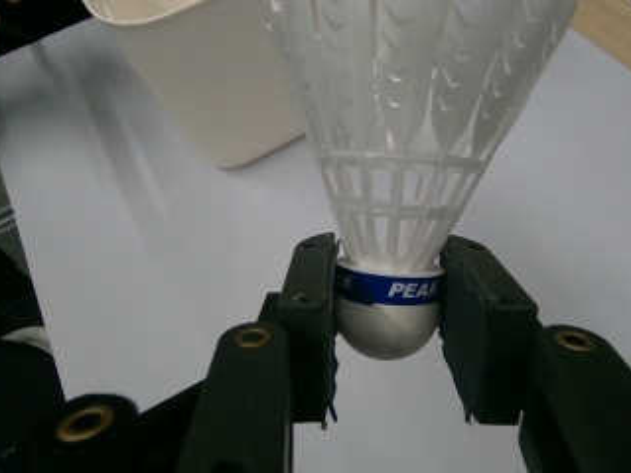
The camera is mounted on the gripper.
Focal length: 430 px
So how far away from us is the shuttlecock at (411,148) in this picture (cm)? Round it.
Estimated at 6 cm.
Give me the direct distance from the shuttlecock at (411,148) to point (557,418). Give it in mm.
roughly 43 mm
